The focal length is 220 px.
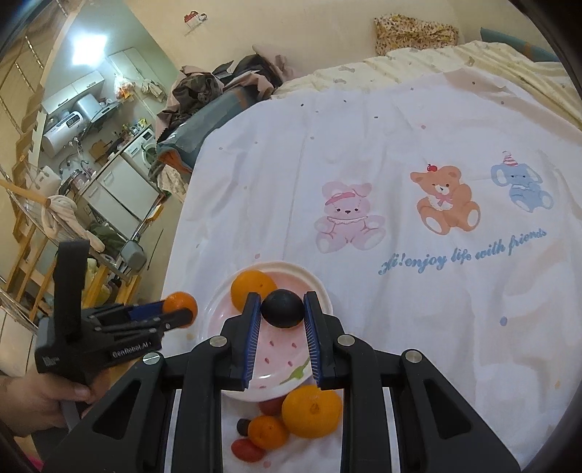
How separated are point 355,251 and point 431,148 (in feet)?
0.847

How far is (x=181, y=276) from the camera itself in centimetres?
41.4

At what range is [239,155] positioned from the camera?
535 millimetres

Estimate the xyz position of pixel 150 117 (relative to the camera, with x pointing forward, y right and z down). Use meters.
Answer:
(2.238, -1.740, -1.634)

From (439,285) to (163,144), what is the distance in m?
0.600

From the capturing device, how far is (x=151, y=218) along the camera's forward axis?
216.5cm

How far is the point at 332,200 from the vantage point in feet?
1.212

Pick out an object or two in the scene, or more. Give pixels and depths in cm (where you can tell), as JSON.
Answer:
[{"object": "dark round fruit", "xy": [282, 308], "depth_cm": 11.4}, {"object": "small dark fruit", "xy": [242, 426], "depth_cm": 19.6}, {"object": "red tomato", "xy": [247, 450]}, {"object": "plate", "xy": [276, 349], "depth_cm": 26.5}, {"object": "white cloth", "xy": [418, 127], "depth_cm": 36.4}, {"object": "mandarin", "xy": [268, 432], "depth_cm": 17.1}]

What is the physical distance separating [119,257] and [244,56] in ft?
6.799

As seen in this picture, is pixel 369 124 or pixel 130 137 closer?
pixel 369 124

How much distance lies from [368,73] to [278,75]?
1.854 feet

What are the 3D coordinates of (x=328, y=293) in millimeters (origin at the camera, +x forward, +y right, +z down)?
(277, 59, 66)

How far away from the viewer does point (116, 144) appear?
6.838 ft

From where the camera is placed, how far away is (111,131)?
212.0cm

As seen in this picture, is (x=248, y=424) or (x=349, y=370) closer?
(x=349, y=370)

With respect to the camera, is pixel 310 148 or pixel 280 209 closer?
pixel 280 209

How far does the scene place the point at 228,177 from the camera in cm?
49.3

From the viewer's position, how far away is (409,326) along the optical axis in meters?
0.200
